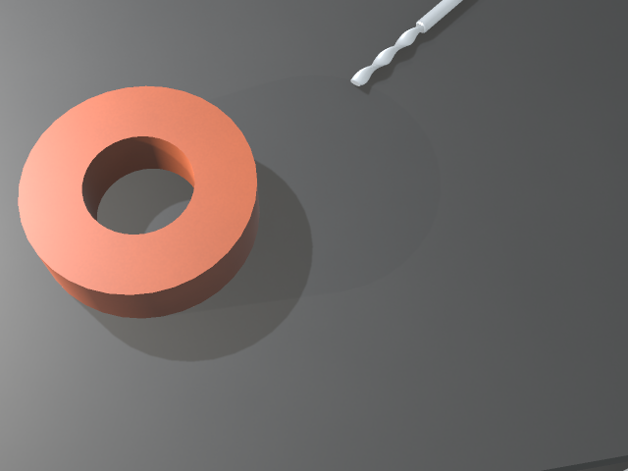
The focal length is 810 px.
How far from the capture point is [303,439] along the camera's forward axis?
21.9cm

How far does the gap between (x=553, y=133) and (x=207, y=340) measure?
0.130m

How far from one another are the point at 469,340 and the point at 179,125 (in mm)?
106

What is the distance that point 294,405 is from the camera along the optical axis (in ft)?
0.732

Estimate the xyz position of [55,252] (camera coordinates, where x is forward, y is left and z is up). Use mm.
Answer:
(220, 71, -5)

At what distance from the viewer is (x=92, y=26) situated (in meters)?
0.277

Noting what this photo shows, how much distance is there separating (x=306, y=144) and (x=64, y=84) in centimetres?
8.3

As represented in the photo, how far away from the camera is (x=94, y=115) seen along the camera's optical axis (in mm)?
239

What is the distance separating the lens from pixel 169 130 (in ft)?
0.779

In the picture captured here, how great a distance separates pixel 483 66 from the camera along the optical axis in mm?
274

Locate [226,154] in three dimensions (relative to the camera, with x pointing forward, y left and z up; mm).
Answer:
(235, 26, 24)

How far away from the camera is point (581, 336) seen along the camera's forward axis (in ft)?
0.766

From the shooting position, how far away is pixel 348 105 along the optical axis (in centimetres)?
26.6

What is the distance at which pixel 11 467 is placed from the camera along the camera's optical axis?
0.214 meters

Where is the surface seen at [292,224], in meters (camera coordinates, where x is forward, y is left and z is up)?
(0.247, 0.006, 0.003)
